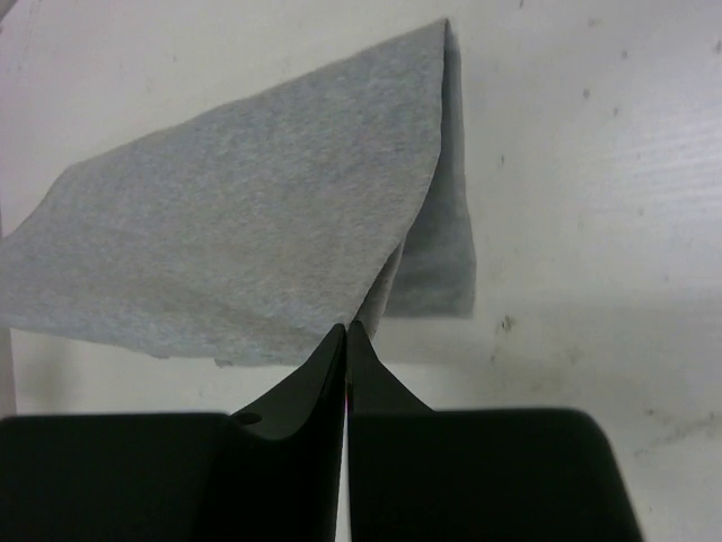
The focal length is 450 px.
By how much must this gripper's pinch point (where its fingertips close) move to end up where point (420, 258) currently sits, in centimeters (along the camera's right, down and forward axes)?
(3.6, -2.8, 9.1)

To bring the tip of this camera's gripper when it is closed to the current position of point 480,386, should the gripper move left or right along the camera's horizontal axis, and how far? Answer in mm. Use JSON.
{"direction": "right", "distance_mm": 64}

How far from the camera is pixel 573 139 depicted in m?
0.19

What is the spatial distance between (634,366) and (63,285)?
410mm

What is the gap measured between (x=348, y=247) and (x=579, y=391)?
0.14 metres

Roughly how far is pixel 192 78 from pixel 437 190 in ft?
0.79

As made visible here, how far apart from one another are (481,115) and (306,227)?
116 mm

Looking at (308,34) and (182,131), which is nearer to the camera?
(308,34)

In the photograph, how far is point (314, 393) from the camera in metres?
0.09

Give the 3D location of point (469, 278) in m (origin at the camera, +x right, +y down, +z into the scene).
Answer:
(0.054, 0.002, 0.224)

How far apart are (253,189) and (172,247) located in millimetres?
84

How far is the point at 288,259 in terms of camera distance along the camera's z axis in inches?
10.58

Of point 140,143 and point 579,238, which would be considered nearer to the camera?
point 579,238

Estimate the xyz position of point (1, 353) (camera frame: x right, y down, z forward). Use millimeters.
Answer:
(-548, 120, 665)

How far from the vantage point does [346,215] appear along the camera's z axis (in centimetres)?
25.5

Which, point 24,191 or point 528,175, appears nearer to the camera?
point 528,175

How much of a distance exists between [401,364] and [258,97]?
203mm

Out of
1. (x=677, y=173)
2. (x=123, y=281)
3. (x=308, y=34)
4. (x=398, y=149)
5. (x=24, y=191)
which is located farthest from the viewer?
(x=24, y=191)

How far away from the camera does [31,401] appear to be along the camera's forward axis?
0.59m

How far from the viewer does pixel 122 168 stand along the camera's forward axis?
0.39 metres

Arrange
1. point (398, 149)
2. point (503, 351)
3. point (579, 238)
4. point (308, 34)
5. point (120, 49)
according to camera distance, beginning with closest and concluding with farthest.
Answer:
point (579, 238) → point (503, 351) → point (398, 149) → point (308, 34) → point (120, 49)

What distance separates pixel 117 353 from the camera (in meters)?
0.44

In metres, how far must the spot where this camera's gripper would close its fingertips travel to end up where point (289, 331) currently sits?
0.11

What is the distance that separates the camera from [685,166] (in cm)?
17.1

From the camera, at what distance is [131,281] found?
0.33 metres

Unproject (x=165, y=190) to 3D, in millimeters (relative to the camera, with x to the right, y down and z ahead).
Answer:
(-154, -66, 345)

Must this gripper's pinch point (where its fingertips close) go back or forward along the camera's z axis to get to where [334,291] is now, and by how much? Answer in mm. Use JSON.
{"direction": "forward", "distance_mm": 97}
